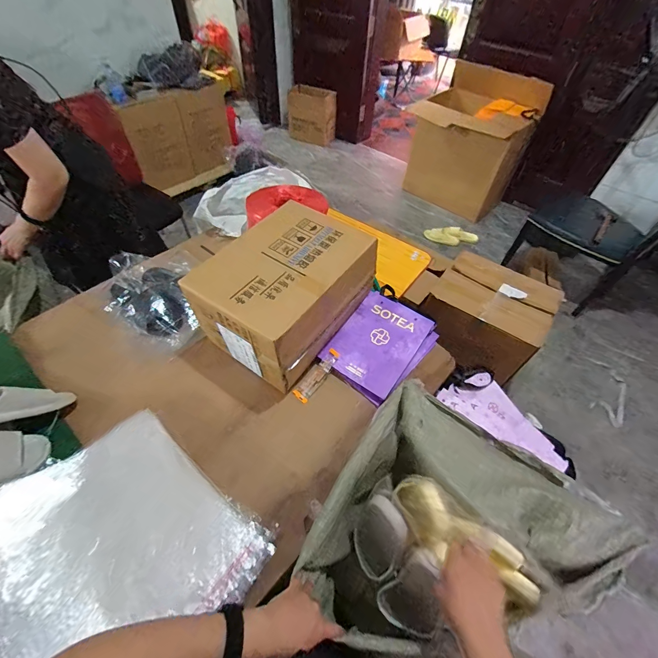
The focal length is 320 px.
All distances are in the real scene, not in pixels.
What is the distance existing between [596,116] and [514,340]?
141.9 centimetres

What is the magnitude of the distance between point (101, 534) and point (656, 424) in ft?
6.422

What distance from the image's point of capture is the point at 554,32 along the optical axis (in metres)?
1.668

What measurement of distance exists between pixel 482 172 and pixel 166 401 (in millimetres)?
2143

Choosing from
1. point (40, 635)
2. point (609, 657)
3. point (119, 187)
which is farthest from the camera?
point (119, 187)

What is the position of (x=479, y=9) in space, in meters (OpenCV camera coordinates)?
(0.844, -1.788, 1.805)

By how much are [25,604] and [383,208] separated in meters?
2.600

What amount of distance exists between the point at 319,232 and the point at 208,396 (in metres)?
0.485

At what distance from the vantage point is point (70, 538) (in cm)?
54.5

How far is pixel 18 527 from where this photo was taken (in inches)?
21.00

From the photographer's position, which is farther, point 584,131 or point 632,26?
point 584,131

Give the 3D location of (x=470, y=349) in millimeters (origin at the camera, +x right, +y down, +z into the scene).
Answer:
(566, 80, 1288)

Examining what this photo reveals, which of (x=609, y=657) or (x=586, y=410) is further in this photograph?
(x=586, y=410)

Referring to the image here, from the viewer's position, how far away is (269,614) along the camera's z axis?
0.419 meters

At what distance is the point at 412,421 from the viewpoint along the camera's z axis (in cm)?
71.4

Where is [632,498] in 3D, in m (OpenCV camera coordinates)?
(1.111, 0.623, 1.183)

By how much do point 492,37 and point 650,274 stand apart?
5.098 ft

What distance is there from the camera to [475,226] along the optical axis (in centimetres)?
218.3

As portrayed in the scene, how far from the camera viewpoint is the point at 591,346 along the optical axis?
160.6 cm

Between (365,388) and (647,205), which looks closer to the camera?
(365,388)

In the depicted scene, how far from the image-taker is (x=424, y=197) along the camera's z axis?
91.55 inches

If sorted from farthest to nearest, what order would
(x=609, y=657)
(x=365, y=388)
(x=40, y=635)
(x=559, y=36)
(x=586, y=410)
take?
(x=559, y=36) > (x=586, y=410) > (x=609, y=657) > (x=365, y=388) > (x=40, y=635)

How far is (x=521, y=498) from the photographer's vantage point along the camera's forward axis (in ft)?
1.977
